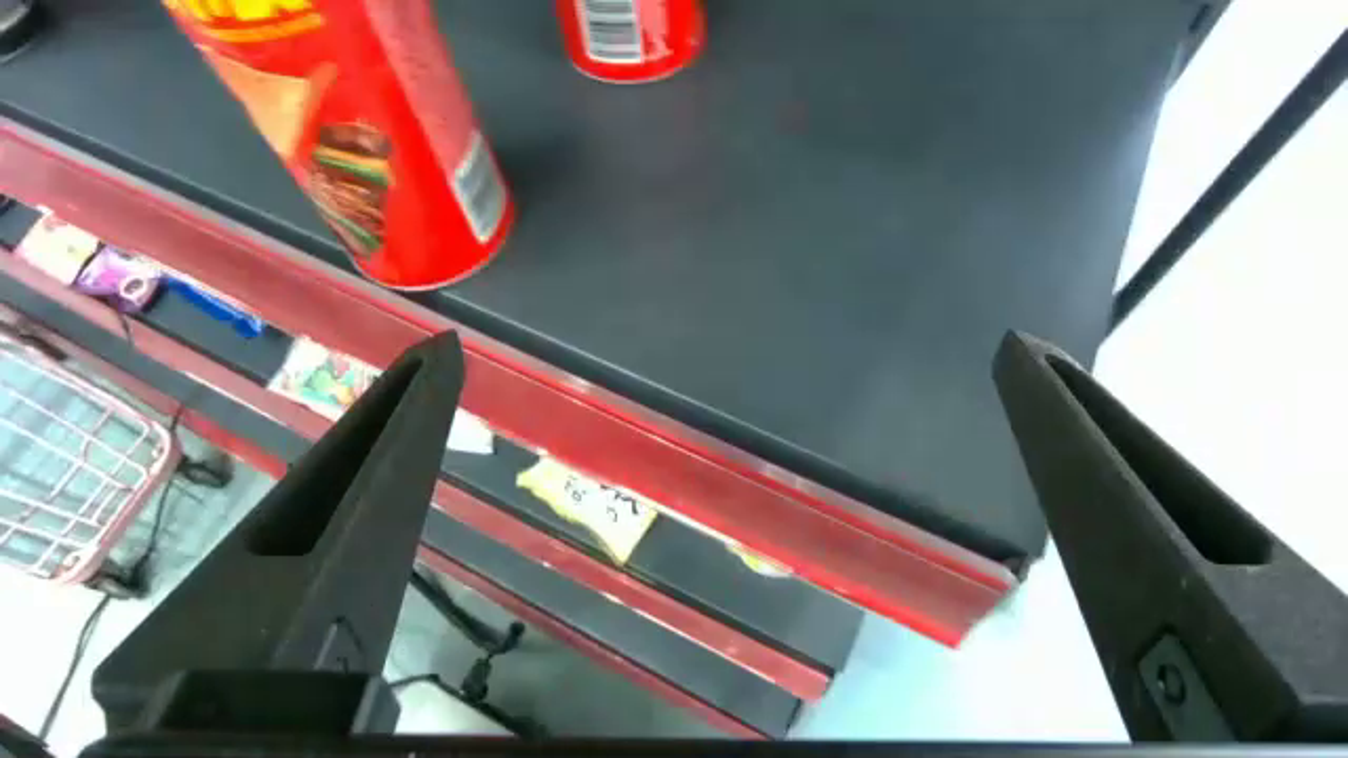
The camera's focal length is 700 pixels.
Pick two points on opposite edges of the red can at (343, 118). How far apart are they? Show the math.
Real size ≈ 5.8 cm
Endpoints: (285, 161), (443, 45)
Size in pixels = √((443 − 285)² + (161 − 45)²) = 196 px
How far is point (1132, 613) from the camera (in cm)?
8.3
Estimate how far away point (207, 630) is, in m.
0.067
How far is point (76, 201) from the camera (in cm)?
32.1
